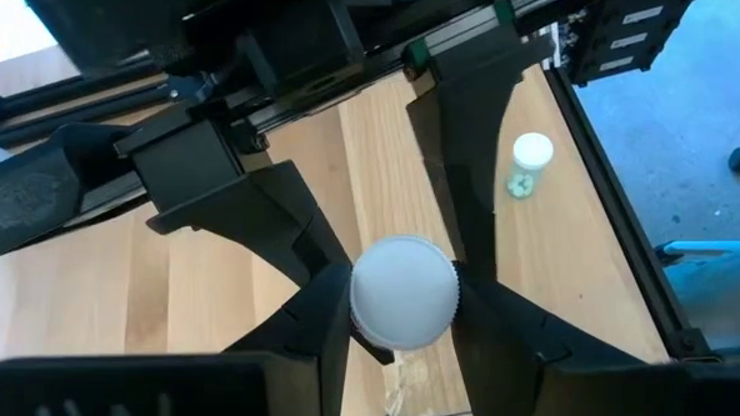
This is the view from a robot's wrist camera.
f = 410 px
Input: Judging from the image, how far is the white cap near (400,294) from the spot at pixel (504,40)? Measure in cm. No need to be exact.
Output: approx. 7 cm
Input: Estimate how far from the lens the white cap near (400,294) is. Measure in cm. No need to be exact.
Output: approx. 10 cm
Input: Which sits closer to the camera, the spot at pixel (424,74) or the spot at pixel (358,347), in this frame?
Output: the spot at pixel (424,74)
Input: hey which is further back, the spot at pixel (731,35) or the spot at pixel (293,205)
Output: the spot at pixel (731,35)
